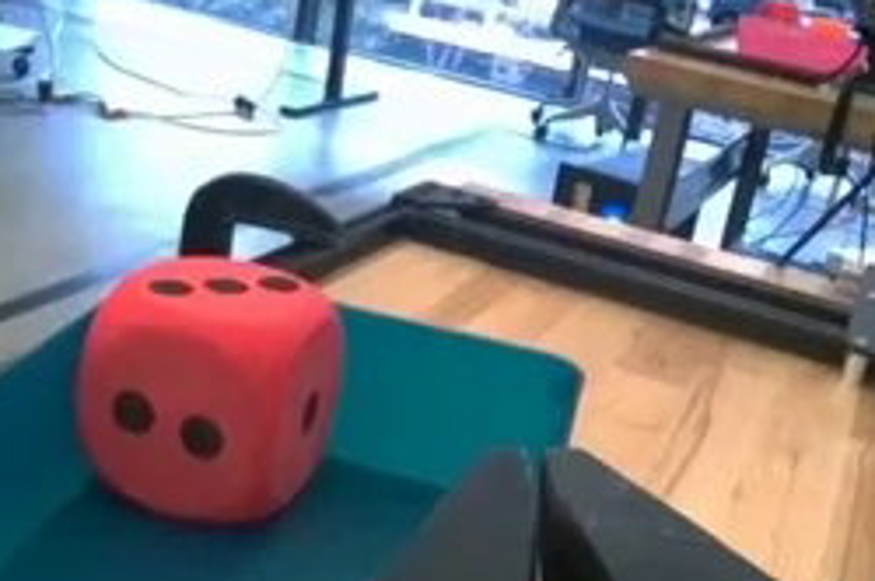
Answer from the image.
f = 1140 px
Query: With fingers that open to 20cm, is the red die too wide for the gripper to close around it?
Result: No.
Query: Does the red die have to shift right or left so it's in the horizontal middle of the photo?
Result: Right.
